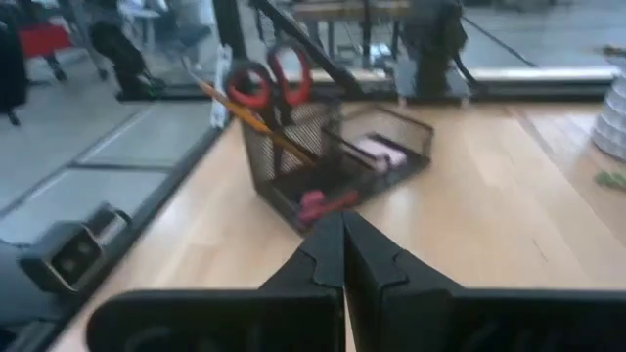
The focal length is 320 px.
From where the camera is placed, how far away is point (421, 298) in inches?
1.91

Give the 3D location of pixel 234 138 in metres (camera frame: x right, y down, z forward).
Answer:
(-0.126, -0.060, 0.512)

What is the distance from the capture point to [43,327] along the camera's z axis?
0.251m

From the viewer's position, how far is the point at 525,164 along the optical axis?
0.402 m

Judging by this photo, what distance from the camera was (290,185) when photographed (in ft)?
1.198

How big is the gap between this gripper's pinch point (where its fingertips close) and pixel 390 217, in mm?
243

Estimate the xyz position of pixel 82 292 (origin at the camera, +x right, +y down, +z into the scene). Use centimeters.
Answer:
(-20.0, 10.3, 27.4)

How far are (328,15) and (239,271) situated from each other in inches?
67.63

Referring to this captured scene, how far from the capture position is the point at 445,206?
346mm

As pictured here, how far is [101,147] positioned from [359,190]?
101.93 inches

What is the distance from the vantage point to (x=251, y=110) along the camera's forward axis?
0.935ft

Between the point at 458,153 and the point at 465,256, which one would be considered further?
the point at 458,153

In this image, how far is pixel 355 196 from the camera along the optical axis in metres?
0.347

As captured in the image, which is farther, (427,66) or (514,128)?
(427,66)

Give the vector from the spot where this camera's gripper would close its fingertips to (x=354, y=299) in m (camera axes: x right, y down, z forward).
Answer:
(0.001, 0.014, -0.026)

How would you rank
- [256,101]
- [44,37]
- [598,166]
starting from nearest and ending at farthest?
[256,101]
[598,166]
[44,37]

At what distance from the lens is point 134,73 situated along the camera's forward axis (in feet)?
2.113

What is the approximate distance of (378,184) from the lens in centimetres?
36.4

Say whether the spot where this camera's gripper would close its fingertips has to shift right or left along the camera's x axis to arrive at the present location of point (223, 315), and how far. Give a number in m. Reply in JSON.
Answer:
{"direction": "left", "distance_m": 0.020}

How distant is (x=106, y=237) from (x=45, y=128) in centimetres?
317.6

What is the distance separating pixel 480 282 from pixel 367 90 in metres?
0.406

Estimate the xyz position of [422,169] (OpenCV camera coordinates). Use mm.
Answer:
(143, -7, 409)

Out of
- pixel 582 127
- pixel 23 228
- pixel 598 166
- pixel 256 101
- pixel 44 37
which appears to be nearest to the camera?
pixel 256 101

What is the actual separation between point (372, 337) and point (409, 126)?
378 millimetres

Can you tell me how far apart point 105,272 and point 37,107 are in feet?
12.824

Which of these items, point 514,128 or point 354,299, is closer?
point 354,299

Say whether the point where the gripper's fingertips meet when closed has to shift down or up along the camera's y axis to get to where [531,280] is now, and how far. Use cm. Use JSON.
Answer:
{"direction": "down", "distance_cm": 7.0}
